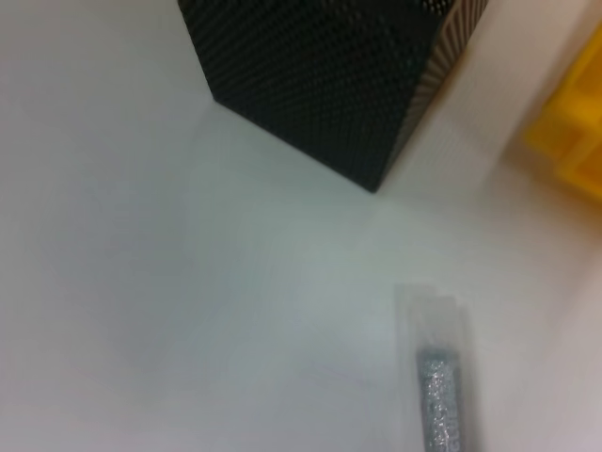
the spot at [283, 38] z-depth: 13.9 centimeters
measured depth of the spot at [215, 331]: 19.6 centimeters
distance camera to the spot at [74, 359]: 19.4 centimeters
